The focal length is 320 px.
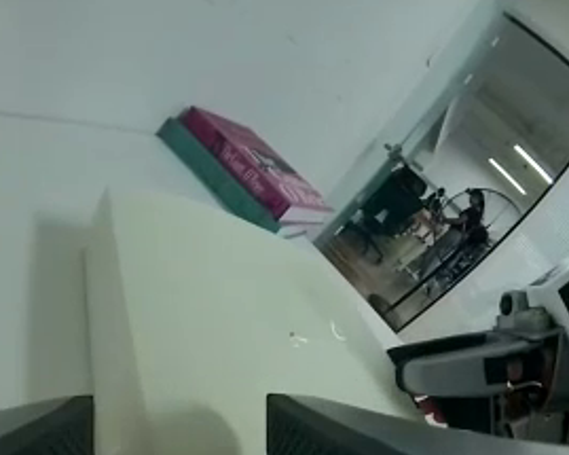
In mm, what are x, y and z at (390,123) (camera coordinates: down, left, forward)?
(-512, -541, 1615)

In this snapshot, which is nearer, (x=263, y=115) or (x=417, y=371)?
(x=417, y=371)

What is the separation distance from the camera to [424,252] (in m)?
4.144

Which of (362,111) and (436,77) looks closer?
(362,111)

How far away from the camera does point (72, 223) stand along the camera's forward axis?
8.49 inches

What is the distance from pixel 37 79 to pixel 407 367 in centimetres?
42.7

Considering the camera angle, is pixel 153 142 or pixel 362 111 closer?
pixel 153 142

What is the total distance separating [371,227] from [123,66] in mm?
3769

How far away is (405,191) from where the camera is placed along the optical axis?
11.685 ft

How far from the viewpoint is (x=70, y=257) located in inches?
7.58

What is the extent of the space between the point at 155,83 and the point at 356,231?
375.9cm

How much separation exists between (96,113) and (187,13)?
171mm

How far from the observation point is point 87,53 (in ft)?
0.910

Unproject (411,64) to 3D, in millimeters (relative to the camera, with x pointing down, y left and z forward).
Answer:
(-624, -517, 1208)

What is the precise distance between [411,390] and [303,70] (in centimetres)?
62.1

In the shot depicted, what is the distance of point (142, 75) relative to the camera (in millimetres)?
359

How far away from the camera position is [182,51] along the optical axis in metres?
0.384

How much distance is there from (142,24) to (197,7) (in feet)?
0.266

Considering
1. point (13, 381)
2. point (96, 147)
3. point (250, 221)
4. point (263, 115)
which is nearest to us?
point (13, 381)

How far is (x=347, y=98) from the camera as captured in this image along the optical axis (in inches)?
38.00

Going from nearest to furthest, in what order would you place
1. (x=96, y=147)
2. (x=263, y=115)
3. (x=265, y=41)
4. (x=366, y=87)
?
(x=96, y=147) < (x=265, y=41) < (x=263, y=115) < (x=366, y=87)

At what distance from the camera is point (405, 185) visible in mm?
3549

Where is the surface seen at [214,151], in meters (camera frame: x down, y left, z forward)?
(-0.110, 0.096, 0.442)
